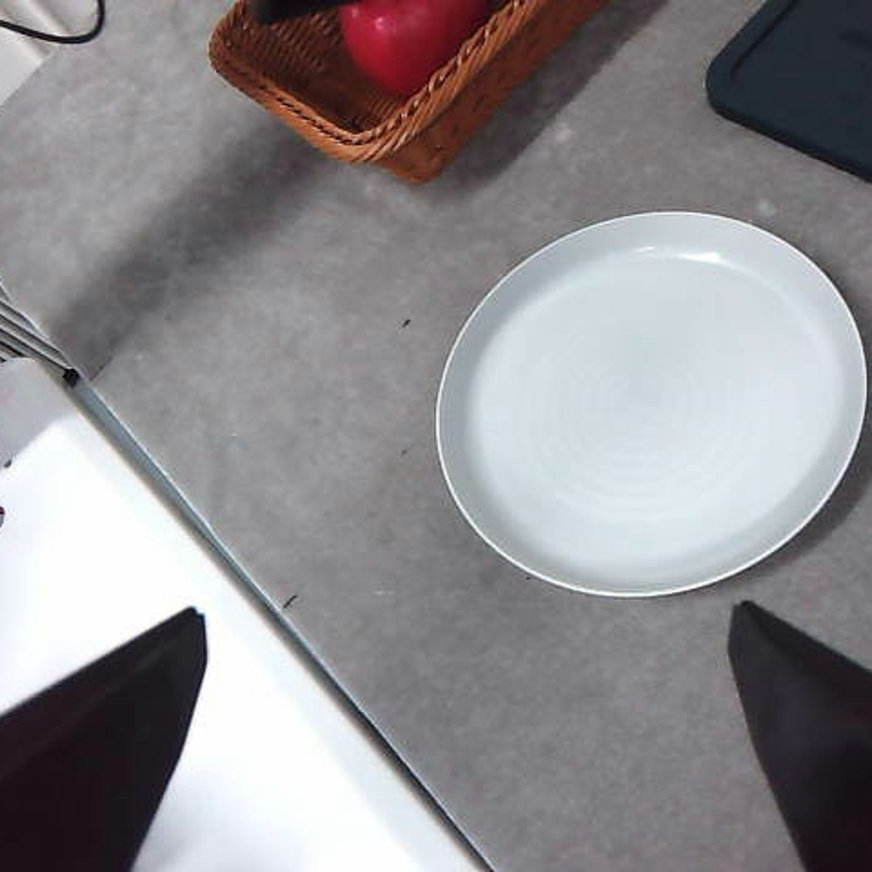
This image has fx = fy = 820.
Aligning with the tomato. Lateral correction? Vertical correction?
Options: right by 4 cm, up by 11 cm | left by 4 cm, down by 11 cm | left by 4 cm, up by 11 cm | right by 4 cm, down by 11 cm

left by 4 cm, up by 11 cm

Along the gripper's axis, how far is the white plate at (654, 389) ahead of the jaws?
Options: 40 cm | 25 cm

25 cm

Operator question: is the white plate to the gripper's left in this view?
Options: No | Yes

No

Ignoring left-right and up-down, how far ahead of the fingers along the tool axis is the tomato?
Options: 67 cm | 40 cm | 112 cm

40 cm

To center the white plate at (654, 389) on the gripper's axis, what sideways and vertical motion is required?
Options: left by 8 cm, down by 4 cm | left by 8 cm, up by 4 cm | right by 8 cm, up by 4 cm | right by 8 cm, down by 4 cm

right by 8 cm, down by 4 cm

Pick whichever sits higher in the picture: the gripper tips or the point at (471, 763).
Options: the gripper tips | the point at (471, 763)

the gripper tips

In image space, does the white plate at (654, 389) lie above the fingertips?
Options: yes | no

yes

